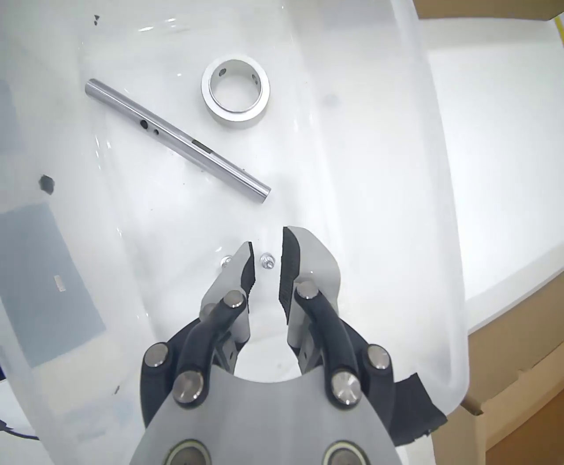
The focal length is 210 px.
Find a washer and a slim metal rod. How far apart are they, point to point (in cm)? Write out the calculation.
Washer: pixel (235, 63), depth ~ 16.1 cm
Slim metal rod: pixel (155, 126), depth ~ 16.4 cm
Offset across the image ~ 8.1 cm
Depth offset = 16.4 - 16.1 = 0.3 cm
Straight-line distance = sqrt(offset across the image**2 + depth offset**2) = sqrt(8.1**2 + 0.3**2) = 8.1 cm
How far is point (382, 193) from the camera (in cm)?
19.8
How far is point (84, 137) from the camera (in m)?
0.159
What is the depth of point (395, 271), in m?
0.206
